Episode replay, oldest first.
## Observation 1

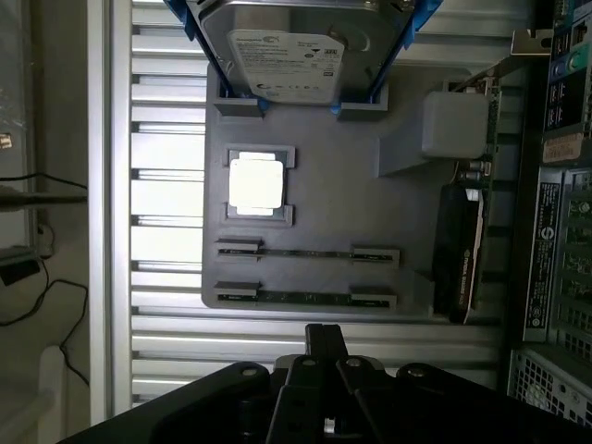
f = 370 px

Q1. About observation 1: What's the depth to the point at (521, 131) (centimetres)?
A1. 29.6 cm

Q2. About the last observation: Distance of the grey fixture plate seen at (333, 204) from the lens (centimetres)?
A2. 30.1 cm

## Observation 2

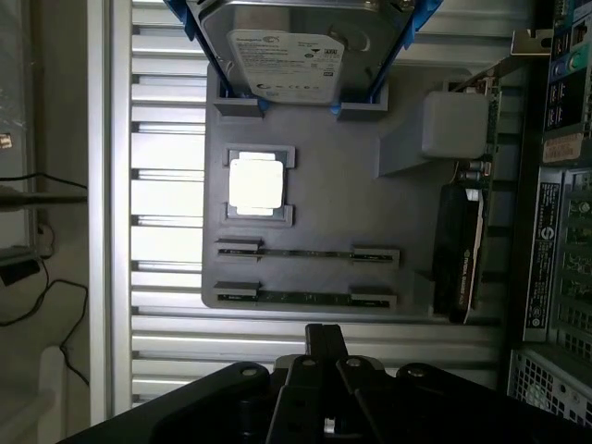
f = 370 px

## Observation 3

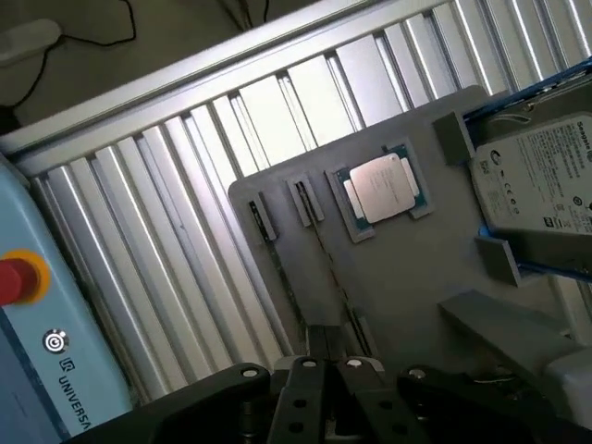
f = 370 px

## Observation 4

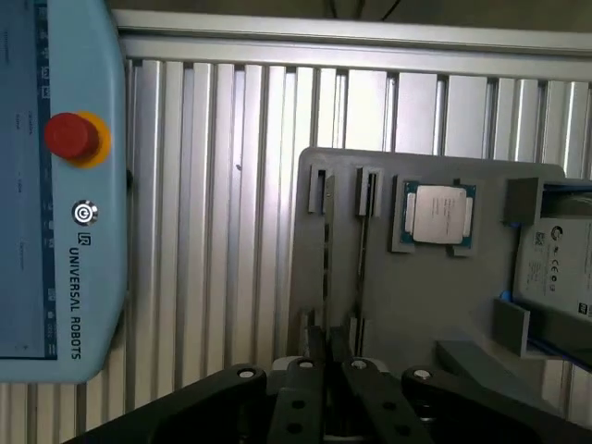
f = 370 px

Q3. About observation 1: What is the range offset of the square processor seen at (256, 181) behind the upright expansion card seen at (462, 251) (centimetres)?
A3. 5.6 cm

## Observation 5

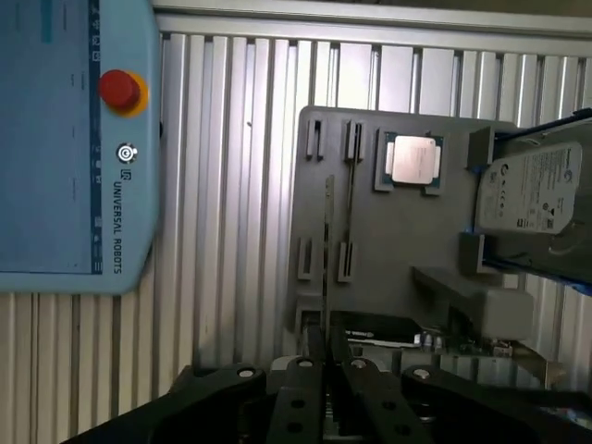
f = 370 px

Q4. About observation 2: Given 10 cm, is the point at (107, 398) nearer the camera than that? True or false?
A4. False

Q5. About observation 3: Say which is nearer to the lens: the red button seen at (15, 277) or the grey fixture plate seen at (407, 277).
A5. The red button

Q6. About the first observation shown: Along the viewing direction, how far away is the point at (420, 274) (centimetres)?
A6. 29.3 cm

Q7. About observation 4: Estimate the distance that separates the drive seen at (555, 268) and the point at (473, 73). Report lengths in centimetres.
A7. 15.8 cm

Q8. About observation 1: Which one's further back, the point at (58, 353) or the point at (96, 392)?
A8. The point at (58, 353)

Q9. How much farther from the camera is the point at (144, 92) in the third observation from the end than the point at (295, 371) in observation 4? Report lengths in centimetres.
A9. 17.0 cm

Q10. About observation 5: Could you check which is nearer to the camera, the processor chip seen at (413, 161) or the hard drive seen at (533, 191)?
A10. The hard drive

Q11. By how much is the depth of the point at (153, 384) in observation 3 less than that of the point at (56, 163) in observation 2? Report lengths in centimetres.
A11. 83.1 cm

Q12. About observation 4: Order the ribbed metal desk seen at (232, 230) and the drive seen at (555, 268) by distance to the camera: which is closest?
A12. The drive

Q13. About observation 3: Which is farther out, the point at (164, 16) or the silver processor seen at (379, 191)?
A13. The point at (164, 16)

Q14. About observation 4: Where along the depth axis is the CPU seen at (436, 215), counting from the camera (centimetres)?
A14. 26.7 cm

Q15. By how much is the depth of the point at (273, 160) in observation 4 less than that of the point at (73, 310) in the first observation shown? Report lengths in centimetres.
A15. 91.2 cm

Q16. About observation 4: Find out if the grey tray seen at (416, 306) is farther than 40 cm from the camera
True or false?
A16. False

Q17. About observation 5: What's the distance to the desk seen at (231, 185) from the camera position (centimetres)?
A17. 35.1 cm

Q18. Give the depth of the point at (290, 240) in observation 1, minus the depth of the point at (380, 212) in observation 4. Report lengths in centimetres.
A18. 4.4 cm

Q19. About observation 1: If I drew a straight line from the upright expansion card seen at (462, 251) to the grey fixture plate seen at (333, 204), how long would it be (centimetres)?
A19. 10.7 cm

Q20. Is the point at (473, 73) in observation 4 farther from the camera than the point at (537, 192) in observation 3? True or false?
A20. True

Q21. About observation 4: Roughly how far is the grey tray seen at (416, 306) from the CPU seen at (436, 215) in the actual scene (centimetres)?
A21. 7.4 cm

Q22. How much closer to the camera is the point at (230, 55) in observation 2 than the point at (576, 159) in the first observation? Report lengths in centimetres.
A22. 4.4 cm

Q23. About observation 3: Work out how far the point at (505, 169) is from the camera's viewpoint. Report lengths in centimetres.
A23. 22.3 cm

